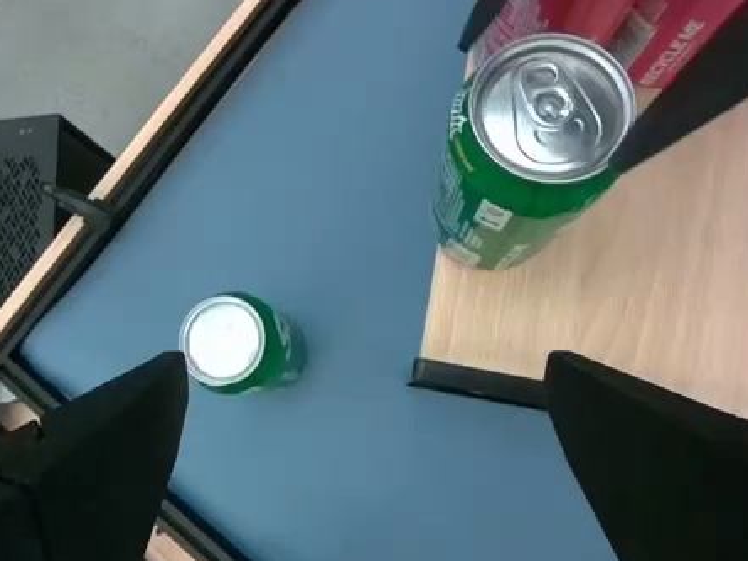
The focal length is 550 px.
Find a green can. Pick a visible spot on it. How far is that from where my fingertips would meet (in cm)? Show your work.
Where the fingertips would meet: at (368, 377), depth ~ 11.0 cm
Green can: at (541, 108), depth ~ 19.3 cm
Forward = object depth - fingertip depth = 19.3 - 11.0 = 8.3 cm
Right of the fingertips ~ 7.0 cm
Down from the fingertips ~ -8.1 cm
Total distance = sqrt(forward**2 + right**2 + down**2) = sqrt(8.3**2 + 7.0**2 + (-8.1)**2) = 13.5 cm
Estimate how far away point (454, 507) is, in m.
0.431
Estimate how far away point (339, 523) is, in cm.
43.8
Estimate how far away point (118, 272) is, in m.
0.495
